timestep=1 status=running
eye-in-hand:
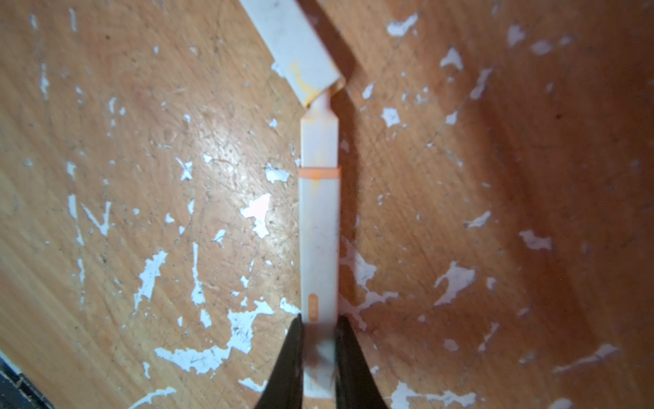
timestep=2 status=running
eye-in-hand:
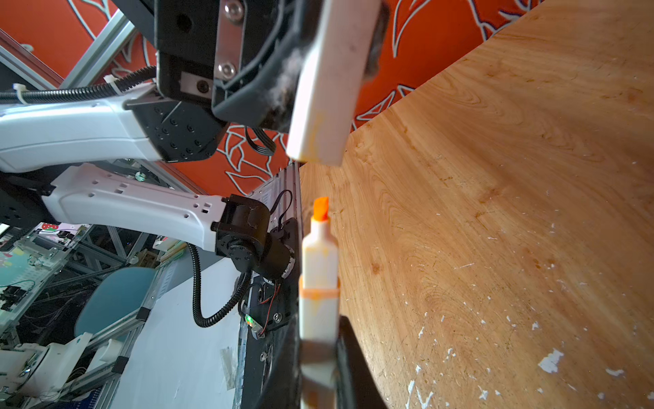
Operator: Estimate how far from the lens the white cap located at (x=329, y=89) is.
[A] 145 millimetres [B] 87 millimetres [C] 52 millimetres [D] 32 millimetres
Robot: C
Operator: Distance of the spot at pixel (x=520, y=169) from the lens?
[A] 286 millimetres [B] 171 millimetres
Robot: A
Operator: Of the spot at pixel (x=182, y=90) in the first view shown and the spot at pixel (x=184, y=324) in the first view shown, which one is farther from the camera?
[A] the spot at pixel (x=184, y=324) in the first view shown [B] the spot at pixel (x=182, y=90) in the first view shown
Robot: A
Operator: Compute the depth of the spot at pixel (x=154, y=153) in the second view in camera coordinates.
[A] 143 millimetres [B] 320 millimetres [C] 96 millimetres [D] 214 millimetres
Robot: D
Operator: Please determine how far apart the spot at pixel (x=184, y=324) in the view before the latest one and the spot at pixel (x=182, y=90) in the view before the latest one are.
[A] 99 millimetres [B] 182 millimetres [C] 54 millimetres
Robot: A
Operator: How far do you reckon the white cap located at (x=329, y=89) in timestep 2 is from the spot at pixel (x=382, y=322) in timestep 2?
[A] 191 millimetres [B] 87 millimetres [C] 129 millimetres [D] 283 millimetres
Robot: D
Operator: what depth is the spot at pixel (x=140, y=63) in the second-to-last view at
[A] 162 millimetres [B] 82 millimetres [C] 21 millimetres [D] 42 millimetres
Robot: B
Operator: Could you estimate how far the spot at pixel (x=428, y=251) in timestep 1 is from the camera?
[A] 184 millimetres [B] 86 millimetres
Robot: B
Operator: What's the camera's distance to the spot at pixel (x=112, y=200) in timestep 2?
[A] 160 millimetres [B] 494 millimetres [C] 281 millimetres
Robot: C
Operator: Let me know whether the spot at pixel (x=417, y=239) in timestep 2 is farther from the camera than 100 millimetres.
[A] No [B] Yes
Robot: B
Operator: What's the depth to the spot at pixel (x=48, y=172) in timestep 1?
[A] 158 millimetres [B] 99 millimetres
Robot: B
